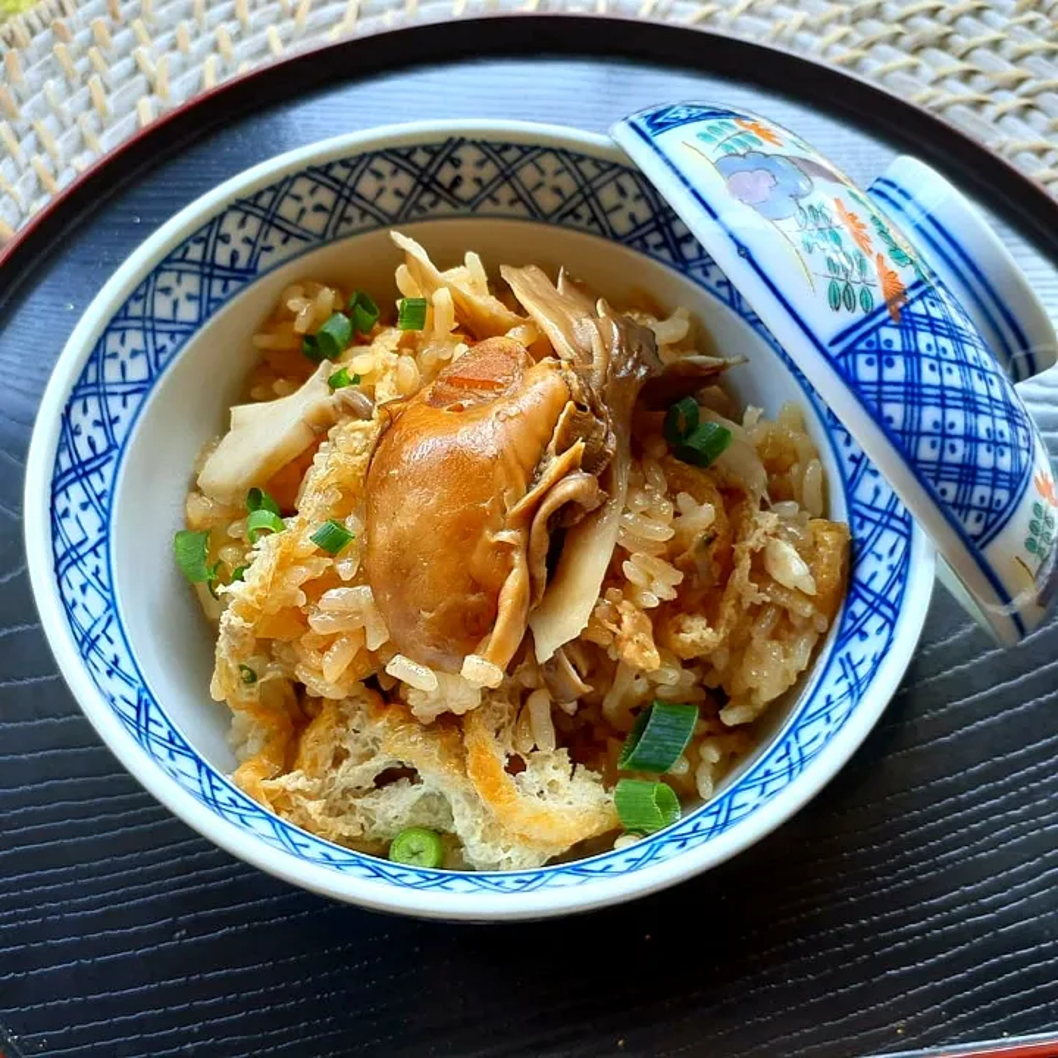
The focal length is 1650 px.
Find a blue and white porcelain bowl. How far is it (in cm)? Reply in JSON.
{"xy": [194, 379], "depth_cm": 24.2}
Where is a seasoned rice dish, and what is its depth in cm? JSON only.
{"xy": [503, 567], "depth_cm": 20.8}
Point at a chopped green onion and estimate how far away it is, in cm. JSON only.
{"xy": [659, 738], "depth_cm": 22.1}
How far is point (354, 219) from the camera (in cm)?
24.7
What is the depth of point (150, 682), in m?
0.219
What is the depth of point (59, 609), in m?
0.212
